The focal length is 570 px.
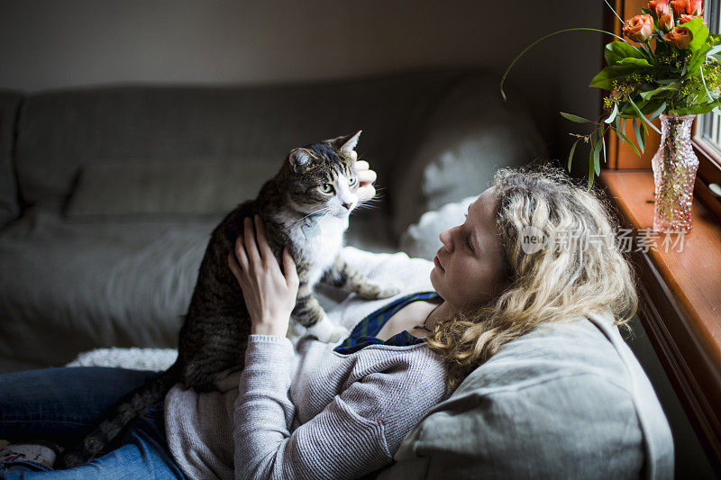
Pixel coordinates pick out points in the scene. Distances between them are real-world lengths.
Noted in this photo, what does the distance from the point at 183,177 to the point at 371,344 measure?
1.83 metres

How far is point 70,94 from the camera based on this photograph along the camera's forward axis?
9.47 ft

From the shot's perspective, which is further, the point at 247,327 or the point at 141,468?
the point at 247,327

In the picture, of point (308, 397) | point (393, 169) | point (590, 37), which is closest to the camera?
point (308, 397)

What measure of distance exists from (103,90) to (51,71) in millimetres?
460

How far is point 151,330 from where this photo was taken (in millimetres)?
2061

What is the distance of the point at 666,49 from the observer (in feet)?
3.77

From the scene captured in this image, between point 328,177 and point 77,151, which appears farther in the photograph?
point 77,151

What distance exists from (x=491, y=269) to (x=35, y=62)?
3.01 m

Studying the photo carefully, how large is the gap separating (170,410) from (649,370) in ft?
3.60

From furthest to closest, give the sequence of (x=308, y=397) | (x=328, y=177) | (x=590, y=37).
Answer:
(x=590, y=37)
(x=328, y=177)
(x=308, y=397)

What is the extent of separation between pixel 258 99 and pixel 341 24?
0.56 m

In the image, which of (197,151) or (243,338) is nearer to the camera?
(243,338)

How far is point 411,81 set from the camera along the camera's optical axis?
2.65 meters

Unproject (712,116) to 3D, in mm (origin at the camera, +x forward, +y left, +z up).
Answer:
(1510, -930, 326)

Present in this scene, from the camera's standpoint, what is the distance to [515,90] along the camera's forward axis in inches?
94.4

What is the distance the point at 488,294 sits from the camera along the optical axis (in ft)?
3.52

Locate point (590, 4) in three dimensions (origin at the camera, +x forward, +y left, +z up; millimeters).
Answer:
(2133, -860, 882)

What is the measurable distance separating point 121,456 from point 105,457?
0.09 ft

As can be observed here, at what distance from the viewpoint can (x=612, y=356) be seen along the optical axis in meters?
0.79

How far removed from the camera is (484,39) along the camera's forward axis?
277 centimetres

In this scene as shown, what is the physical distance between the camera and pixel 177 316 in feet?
6.72

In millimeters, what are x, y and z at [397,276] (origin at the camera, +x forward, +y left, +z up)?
(1480, -95, -96)
